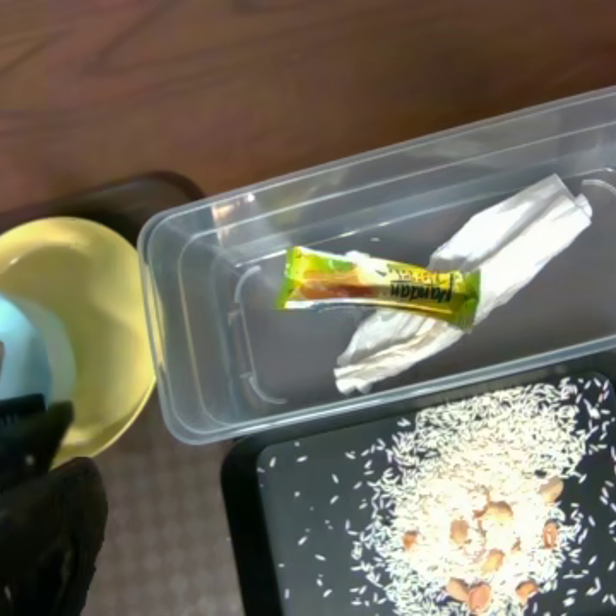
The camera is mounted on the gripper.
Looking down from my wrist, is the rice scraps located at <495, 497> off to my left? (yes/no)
No.
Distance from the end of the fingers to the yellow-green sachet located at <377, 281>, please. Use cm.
About 27.5 cm.
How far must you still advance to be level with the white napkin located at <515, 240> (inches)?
About 10.7 in.
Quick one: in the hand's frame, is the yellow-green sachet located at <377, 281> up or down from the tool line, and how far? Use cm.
6.6 cm down.
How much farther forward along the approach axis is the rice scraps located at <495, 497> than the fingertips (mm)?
About 204 mm.
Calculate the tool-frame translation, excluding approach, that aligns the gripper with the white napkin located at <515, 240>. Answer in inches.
3.6 in right, 1.6 in down.
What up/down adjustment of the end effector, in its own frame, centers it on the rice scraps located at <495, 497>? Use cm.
19.1 cm down.
